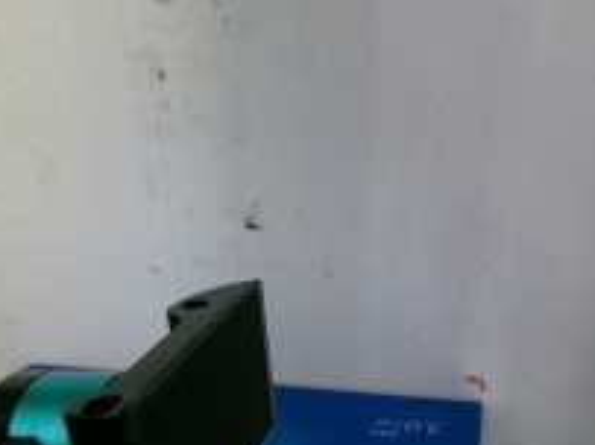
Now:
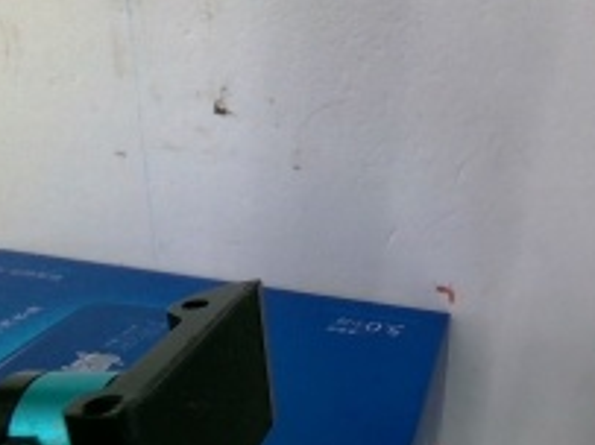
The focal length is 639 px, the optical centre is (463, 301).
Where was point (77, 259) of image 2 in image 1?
[113, 369]
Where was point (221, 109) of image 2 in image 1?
[251, 224]
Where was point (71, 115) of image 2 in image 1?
[105, 236]
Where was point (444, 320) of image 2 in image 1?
[477, 409]
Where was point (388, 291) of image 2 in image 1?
[420, 384]
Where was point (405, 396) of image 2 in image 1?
out of view
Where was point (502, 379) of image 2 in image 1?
out of view
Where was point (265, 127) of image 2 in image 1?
[295, 239]
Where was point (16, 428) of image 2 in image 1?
on the gripper
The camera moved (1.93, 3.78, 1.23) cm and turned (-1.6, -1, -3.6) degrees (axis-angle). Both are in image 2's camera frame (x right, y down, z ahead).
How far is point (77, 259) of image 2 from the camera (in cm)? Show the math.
Match in image 1: (113, 369)
Lens distortion: small
Corrected for the turn = (113, 369) rotated by (1.6, 1, 3.6) degrees = (125, 329)
Shift in y = 329 - 259 = 70 px
Pixels from centre = 329 - 301 = 28 px
Depth = (focal length * move down - pixels from centre * move ahead) / shift = (639 * 3.78 - 28 * 1.23) / 70 = (2415.42 - 34.44) / 70 = 2380.98 / 70 = 34.0 cm
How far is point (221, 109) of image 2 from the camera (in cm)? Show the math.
Match in image 1: (251, 224)
Lens distortion: small
Corrected for the turn = (251, 224) rotated by (1.6, 1, 3.6) degrees = (268, 194)
Shift in y = 194 - 109 = 85 px
Pixels from centre = 194 - 301 = -107 px
Depth = (focal length * move down - pixels from centre * move ahead) / shift = (639 * 3.78 - (-107) * 1.23) / 85 = (2415.42 - (-131.61)) / 85 = 2547.03 / 85 = 30.0 cm
